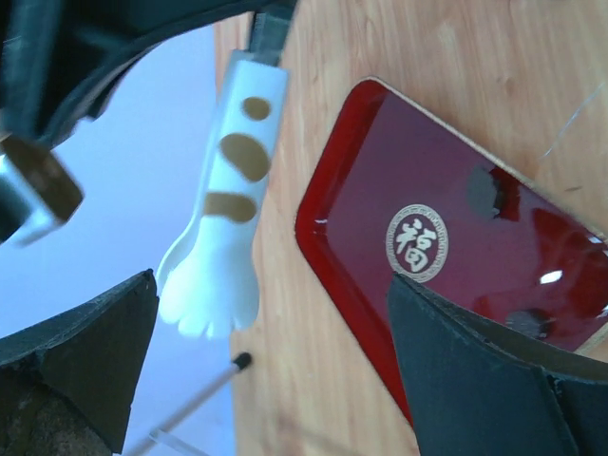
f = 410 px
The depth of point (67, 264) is 19 in.
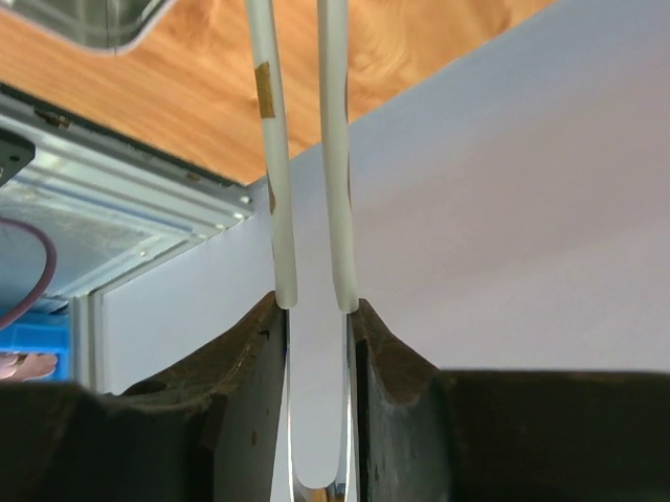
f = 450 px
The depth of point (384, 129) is 16 in.
